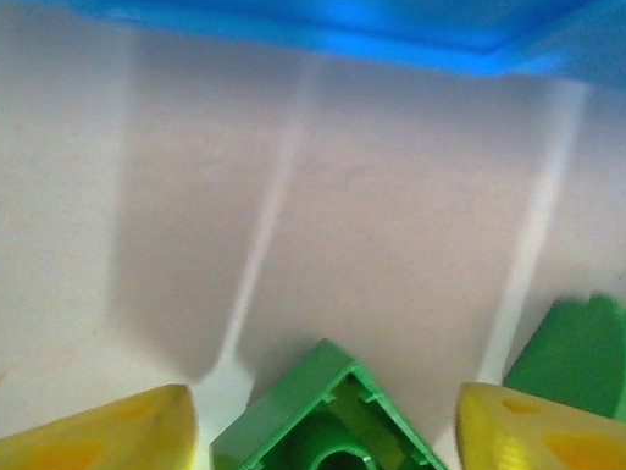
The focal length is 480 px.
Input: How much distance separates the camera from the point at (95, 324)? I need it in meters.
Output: 0.094 m
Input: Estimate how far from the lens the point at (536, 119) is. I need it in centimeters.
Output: 11.9 cm
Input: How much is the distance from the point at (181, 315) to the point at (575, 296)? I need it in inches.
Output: 3.8 in
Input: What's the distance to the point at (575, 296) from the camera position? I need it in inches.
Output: 4.8 in
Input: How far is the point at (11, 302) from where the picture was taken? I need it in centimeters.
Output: 9.0 cm
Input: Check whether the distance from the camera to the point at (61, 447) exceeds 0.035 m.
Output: yes
